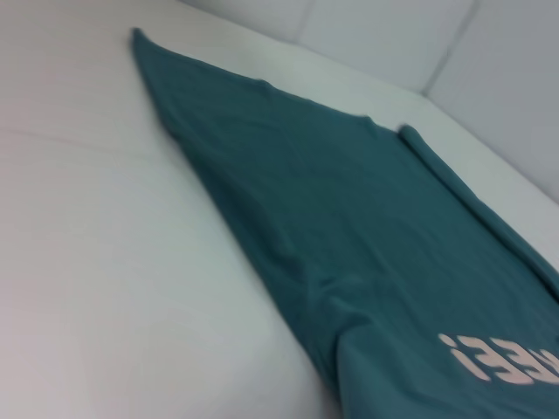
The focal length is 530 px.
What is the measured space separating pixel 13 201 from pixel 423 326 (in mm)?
293

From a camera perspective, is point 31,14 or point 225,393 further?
point 31,14

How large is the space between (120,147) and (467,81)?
0.982 m

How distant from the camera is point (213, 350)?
0.945 feet

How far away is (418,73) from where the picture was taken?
4.119ft

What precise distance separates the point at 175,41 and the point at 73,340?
561 mm

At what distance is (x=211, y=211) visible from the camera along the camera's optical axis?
0.407 metres

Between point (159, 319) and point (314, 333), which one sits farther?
point (314, 333)

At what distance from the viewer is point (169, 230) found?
361mm

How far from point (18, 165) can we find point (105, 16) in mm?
407

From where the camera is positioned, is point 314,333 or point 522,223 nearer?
point 314,333

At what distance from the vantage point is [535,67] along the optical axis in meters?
1.072

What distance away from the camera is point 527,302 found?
536 mm

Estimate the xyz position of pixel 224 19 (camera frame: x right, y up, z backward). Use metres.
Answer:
(-0.092, 0.357, -0.987)

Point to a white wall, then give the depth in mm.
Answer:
[393, 36], 1167 mm

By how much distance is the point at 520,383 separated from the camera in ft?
1.307

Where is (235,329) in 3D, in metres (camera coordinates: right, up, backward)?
(-0.022, -0.068, -0.309)

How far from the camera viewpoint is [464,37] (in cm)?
121.7
